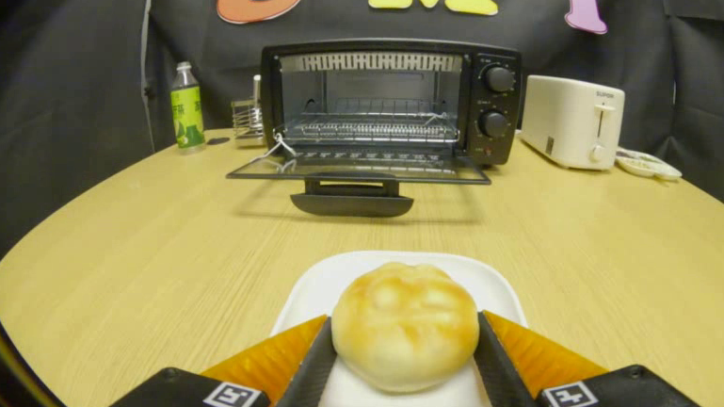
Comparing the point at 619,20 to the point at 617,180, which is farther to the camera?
the point at 619,20

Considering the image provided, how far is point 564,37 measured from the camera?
605 mm

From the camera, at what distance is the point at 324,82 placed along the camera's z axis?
1.749ft

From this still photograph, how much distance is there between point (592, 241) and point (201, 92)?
3.089 ft

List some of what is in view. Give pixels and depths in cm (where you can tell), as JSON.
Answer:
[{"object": "white pop-up toaster", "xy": [572, 122], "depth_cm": 37.8}, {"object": "black toaster oven", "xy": [391, 103], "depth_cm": 56.4}, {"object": "small dish", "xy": [647, 164], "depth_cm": 41.0}, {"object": "small wire holder", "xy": [248, 119]}, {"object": "green-labelled bottle", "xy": [186, 106], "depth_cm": 49.6}, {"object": "round golden bun", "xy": [405, 337], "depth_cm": 10.9}]

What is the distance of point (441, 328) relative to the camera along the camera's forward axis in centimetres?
11.1

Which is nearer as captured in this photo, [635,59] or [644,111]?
[635,59]

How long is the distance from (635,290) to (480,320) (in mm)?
176

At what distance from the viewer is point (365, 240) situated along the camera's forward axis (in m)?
0.263

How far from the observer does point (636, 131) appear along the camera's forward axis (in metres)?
0.692

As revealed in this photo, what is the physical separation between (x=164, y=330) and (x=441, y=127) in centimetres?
48.0

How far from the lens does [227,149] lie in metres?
0.554

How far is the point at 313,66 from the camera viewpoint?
36.7 centimetres

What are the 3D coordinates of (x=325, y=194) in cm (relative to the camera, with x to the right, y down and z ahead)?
(-3.4, -1.0, 28.6)

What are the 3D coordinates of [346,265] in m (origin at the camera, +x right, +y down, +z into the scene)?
(-0.012, 0.052, 0.224)

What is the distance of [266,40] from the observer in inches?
26.67

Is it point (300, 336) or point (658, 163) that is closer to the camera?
point (300, 336)

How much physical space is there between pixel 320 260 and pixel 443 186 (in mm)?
197
